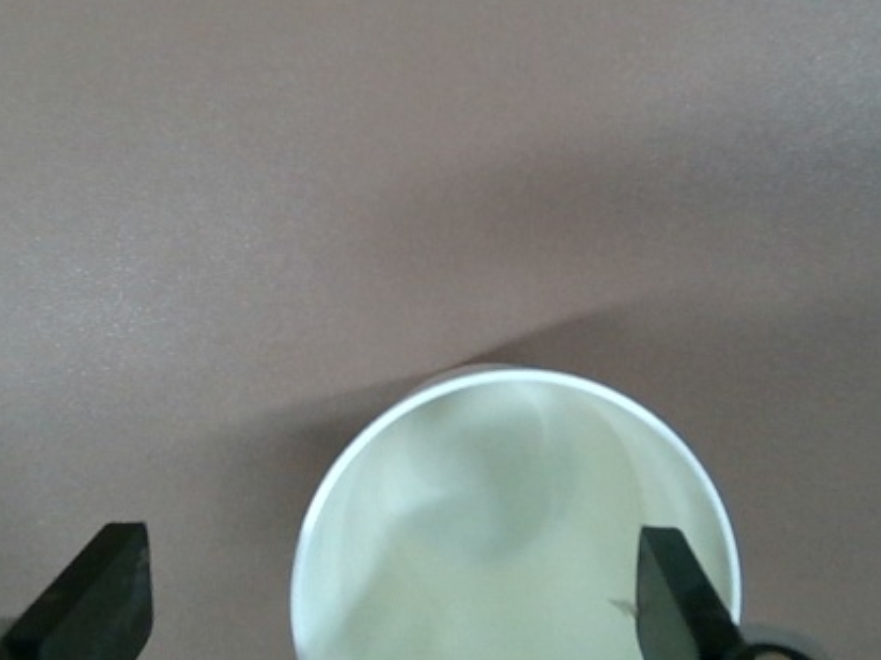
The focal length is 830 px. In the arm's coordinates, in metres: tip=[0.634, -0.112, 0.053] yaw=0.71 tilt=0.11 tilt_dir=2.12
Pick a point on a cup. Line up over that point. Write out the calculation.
Cup: pixel (465, 579)
Going straight down, the gripper lands at: (402, 502)
Offset right in the picture ≈ 0.015 m
Offset up in the picture ≈ -0.018 m
Picture right, in the arm's axes = (cos(yaw), sin(yaw)) = (cos(0.71), sin(0.71)) = (0.758, 0.652)
Picture up, in the arm's axes = (-sin(yaw), cos(yaw)) = (-0.652, 0.758)
Move = offset right × picture right + offset up × picture up = 0.015 × (0.758, 0.652) + (-0.018) × (-0.652, 0.758) = (0.023, -0.004) m
Goal = tip + move = (0.634, -0.112) + (0.023, -0.004) = (0.657, -0.116) m
Length of the move = √(0.023² + (-0.004)²) = 0.023 m
Lined up already (within 0.02 m)? 0.023 ≥ 0.02, so no
